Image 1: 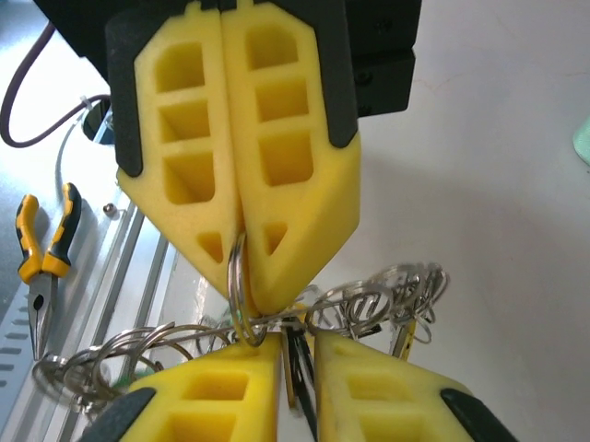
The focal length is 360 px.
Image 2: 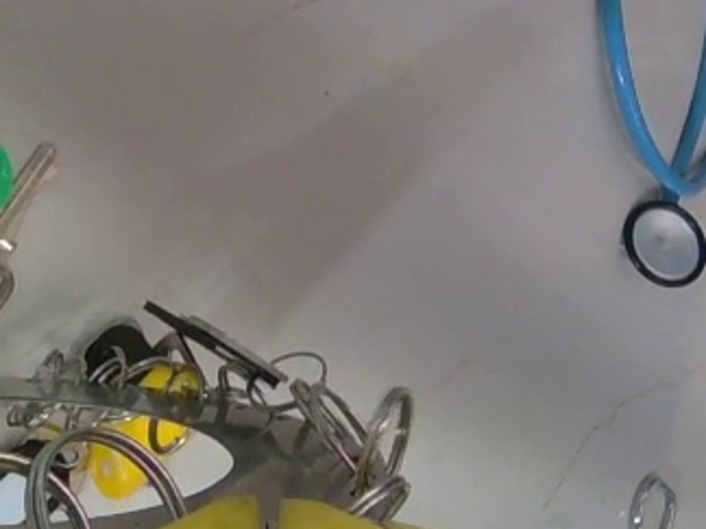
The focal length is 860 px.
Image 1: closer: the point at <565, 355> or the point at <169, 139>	The point at <169, 139>.
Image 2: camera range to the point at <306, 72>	0.285 m.
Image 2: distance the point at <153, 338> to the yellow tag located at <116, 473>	0.040 m.
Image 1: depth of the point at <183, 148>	0.073 m.
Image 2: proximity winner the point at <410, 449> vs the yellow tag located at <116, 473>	The yellow tag located at <116, 473>.
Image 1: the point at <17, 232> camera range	0.309 m.
